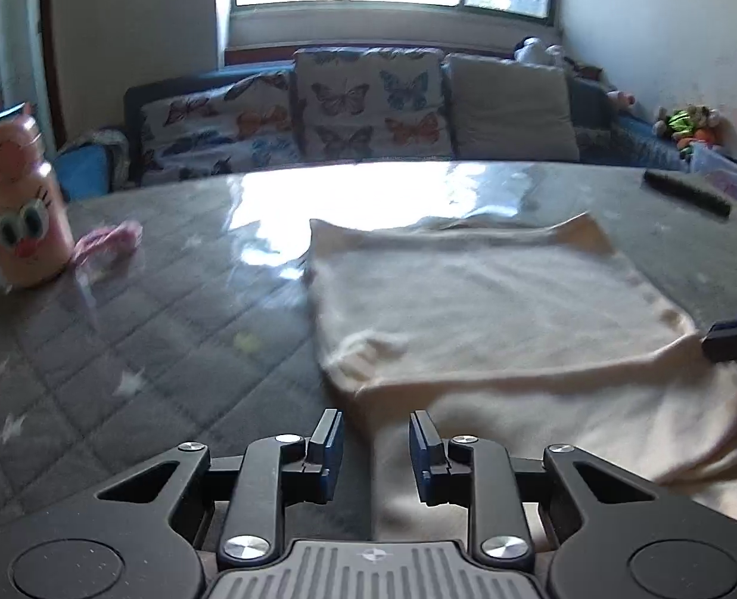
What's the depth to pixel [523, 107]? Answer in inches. 68.5 in, roughly.
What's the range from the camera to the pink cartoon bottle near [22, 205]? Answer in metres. Estimated at 0.290 m.
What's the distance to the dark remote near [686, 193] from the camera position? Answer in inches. Estimated at 21.9 in.
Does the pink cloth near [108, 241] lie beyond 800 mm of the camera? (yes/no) No
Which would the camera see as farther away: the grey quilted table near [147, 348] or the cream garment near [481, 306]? The cream garment, I'd say.
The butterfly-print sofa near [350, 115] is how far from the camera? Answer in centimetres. About 163.5 cm from the camera.
